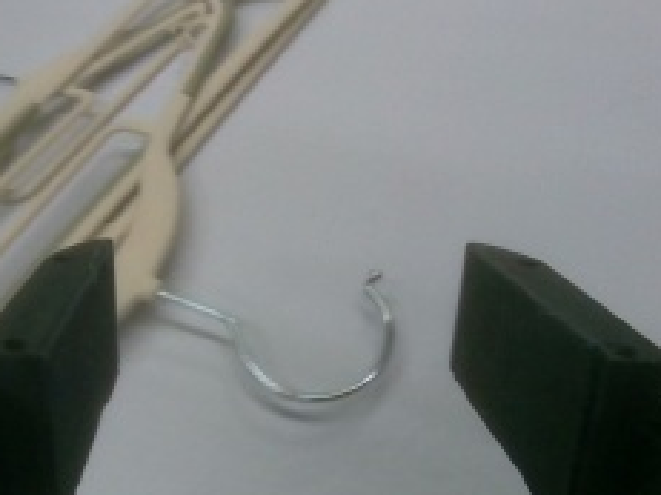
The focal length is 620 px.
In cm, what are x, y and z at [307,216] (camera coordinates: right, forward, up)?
(-0.9, 23.6, 1.2)

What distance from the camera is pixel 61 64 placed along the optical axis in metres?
0.326

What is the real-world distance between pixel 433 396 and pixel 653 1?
0.230m

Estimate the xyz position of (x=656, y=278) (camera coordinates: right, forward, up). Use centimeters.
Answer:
(9.7, 20.6, -0.9)

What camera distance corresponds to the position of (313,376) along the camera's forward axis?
0.625 feet

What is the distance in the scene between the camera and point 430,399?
183 millimetres

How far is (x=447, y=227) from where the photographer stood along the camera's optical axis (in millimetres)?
226

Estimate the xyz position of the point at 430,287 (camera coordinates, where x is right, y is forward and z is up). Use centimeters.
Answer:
(3.1, 21.0, -1.3)

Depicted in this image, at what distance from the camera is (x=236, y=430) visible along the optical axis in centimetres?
18.0

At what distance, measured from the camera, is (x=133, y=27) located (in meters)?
0.349

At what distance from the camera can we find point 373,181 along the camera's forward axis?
0.804 ft

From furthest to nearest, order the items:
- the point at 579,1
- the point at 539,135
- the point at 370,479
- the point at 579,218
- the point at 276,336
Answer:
the point at 579,1 → the point at 539,135 → the point at 579,218 → the point at 276,336 → the point at 370,479

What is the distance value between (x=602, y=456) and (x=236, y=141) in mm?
218

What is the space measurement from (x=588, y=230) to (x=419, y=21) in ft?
0.496

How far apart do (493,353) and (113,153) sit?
0.732 feet

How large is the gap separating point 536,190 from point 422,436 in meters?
0.105

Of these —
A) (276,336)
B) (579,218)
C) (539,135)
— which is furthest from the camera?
(539,135)

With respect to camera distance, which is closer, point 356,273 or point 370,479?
point 370,479

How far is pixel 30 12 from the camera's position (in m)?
0.379

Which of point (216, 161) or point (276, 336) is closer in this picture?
point (276, 336)

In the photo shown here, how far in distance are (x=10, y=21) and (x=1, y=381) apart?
15.38 inches

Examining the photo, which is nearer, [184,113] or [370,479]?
[370,479]

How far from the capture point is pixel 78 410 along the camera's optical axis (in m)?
0.075
